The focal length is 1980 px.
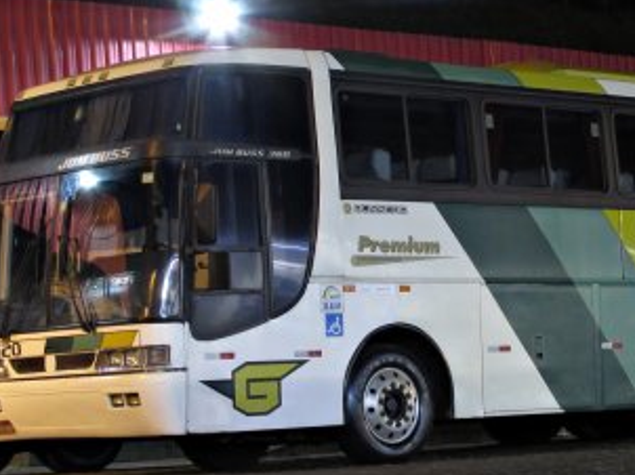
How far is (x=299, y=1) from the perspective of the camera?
5009 cm

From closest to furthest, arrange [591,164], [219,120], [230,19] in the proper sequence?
[219,120] < [591,164] < [230,19]

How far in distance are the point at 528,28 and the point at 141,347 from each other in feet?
128

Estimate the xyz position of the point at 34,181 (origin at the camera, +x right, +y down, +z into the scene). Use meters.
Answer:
(-2.37, -0.47, 16.77)

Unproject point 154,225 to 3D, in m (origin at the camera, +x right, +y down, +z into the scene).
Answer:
(-1.28, -0.09, 15.71)

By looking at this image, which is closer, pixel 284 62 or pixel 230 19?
pixel 284 62

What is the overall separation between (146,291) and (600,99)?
5.67 m

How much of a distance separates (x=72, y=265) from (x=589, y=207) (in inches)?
205

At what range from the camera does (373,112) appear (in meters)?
16.9

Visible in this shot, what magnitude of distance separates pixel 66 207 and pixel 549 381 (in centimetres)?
480

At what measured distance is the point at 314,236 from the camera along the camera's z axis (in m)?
16.2

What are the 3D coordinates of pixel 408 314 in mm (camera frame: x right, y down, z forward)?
(781, 655, 16948)

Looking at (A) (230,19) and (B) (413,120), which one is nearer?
(B) (413,120)

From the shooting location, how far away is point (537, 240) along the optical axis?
18113 mm

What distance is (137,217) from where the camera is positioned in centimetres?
1583

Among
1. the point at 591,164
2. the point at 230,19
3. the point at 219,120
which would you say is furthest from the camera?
the point at 230,19

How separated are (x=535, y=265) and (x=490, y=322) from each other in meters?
0.81

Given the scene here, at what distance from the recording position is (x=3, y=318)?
16.7m

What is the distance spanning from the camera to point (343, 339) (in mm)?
16374

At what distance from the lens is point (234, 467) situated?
60.8ft

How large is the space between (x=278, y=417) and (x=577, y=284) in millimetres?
3851

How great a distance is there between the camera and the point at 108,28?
25.5 meters
